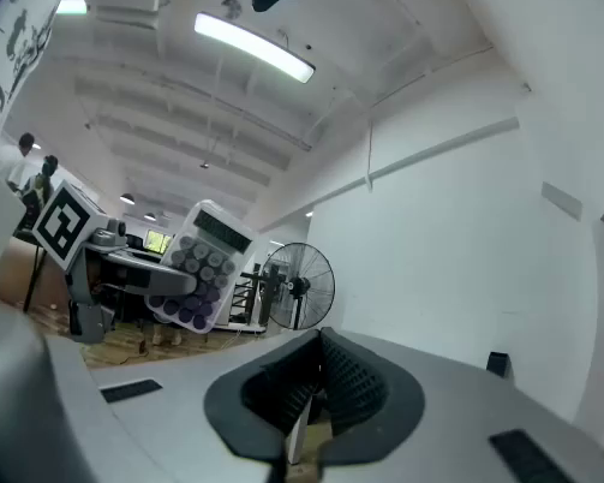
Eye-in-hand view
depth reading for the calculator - 8 inches
